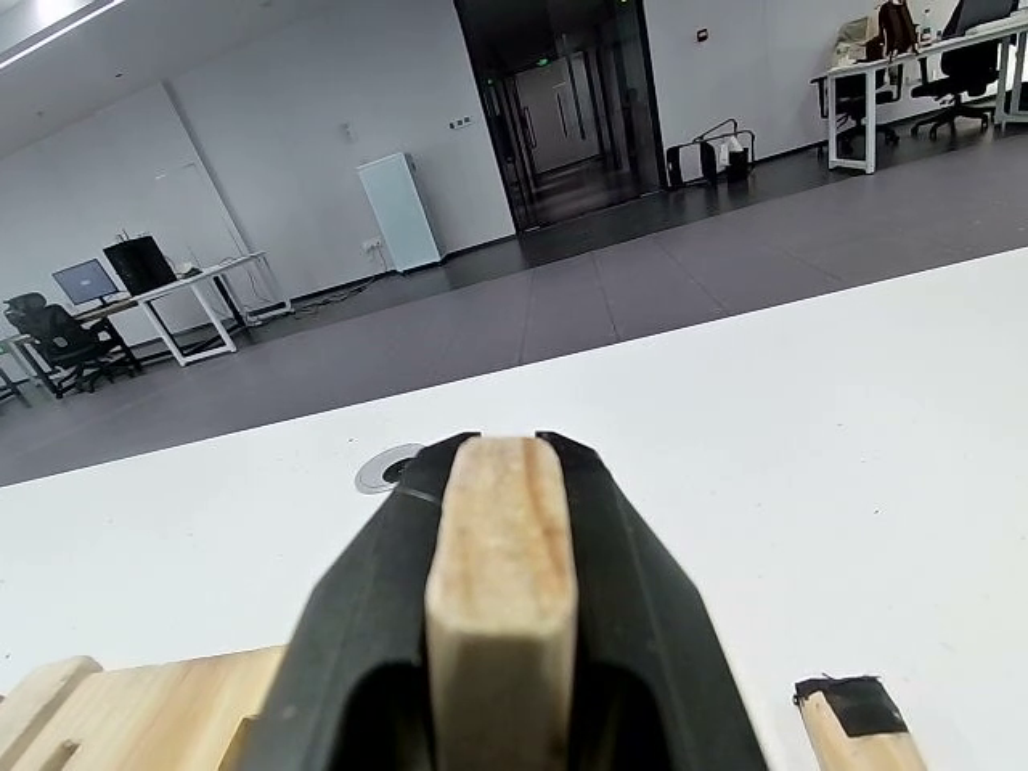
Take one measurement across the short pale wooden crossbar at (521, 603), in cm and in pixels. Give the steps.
True span ≈ 1.9 cm
Endpoints: (424, 603), (577, 603)
Span in the image = 577 − 424 = 153 px
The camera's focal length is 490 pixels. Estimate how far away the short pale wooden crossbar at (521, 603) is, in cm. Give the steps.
Depth = focal length × true span ÷ span in the image = 490 × 1.9 ÷ 153 = 6.1 cm
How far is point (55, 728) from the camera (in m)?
0.19
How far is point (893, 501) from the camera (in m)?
0.21
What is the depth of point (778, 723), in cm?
14.1
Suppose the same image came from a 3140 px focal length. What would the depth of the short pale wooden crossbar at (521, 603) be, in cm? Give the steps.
Depth = focal length × true span ÷ span in the image = 3140 × 1.9 ÷ 153 = 39.0 cm
